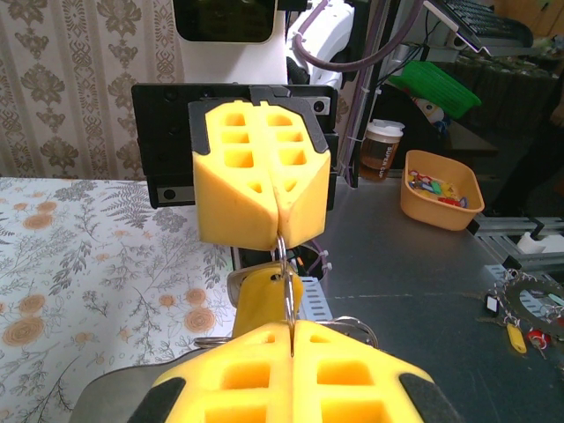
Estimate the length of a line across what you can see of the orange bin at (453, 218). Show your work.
Real size ≈ 17.7 cm
Edges: (402, 180), (484, 204)
Size in pixels = √((484 − 402)² + (204 − 180)²) = 85 px
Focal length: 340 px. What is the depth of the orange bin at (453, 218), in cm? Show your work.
Depth = focal length × real size / size in pixels = 340 × 17.7 / 85 = 70.8 cm
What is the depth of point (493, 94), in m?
3.608
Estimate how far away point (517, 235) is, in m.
0.752
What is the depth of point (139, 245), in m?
0.548
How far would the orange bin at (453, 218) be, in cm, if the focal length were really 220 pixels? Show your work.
Depth = focal length × real size / size in pixels = 220 × 17.7 / 85 = 45.8 cm
